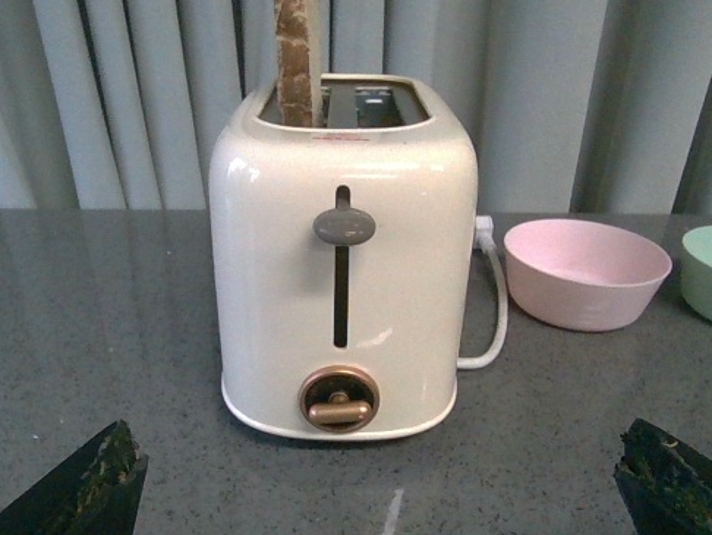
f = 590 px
Input: Determine whether the surface at 667,49 or the surface at 529,260 is closer to the camera.
Output: the surface at 529,260
Input: How far from the surface at 400,175 is the bread slice near 298,41?
Output: around 4 inches
Input: Guess how far the surface at 400,175 is from the lens.
Output: around 10 inches
